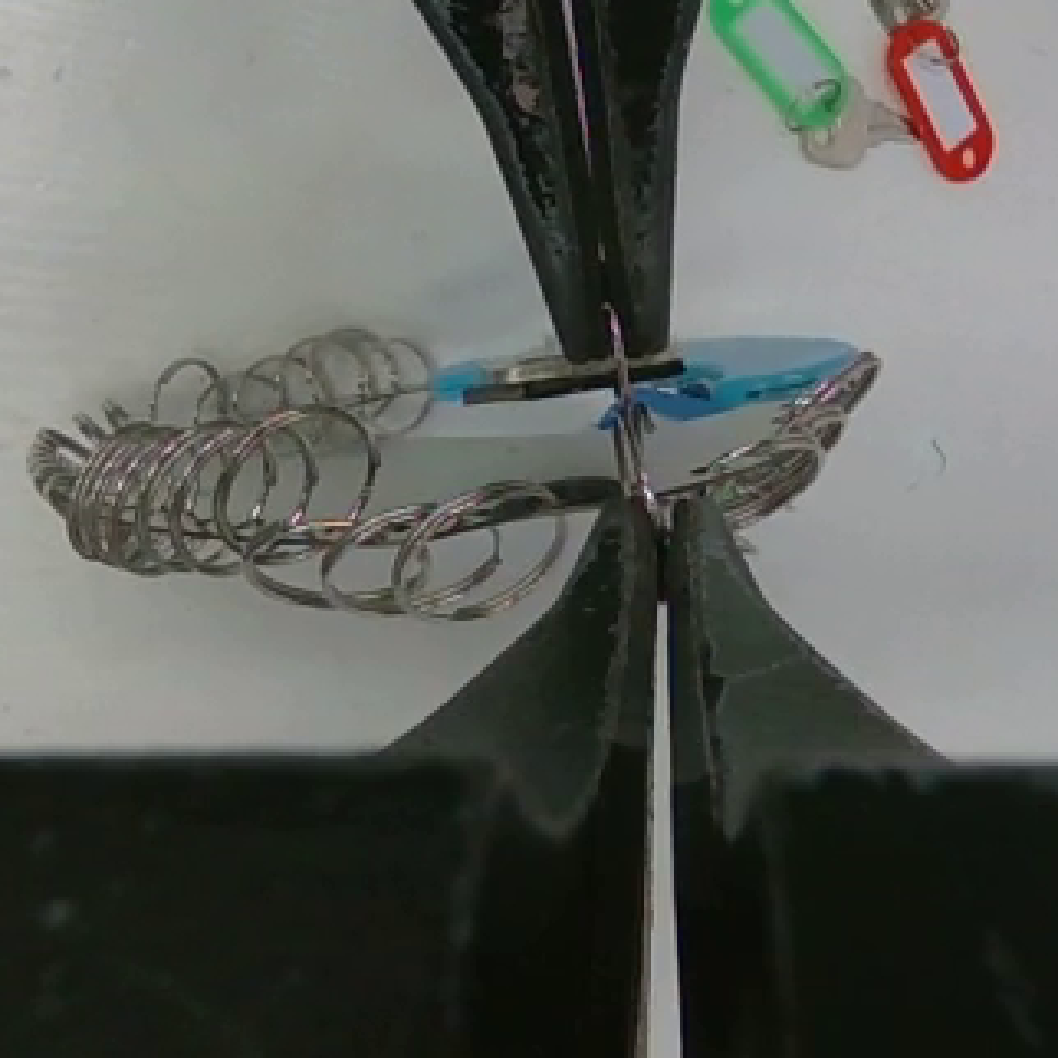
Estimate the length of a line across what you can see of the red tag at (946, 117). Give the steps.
Physical size ~ 4.6 cm
Endpoints: (910, 25), (971, 178)
Apparent size = sqrt((971 - 910)**2 + (178 - 25)**2) = 165 px
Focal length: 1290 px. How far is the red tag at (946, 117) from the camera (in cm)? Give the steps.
Distance = focal length * physical size / apparent size = 1290 * 4.6 / 165 = 36.0 cm
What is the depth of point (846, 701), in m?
0.088
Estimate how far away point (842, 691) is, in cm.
9.1
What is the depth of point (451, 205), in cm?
30.9
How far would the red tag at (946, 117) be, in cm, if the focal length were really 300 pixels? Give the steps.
Distance = focal length * physical size / apparent size = 300 * 4.6 / 165 = 8.4 cm
